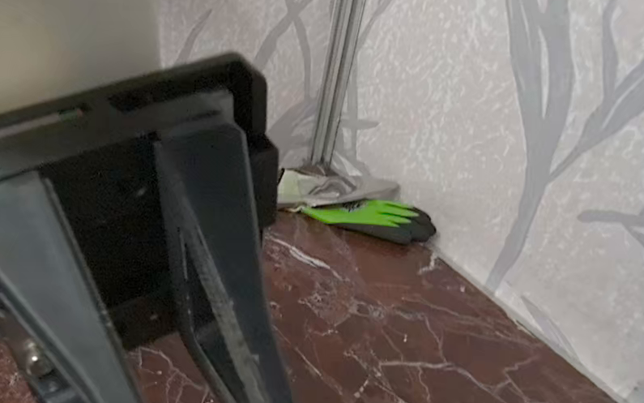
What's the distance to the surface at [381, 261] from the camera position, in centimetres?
That's 75.8 centimetres.
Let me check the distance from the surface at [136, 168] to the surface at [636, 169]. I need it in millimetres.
Around 621 millimetres, point to point.
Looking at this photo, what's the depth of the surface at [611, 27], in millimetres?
Roughly 646 millimetres.
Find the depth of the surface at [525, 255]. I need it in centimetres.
The depth is 73.9 centimetres.
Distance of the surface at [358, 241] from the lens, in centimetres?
The depth is 79.0 centimetres.
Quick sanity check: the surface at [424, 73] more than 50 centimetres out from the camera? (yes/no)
yes
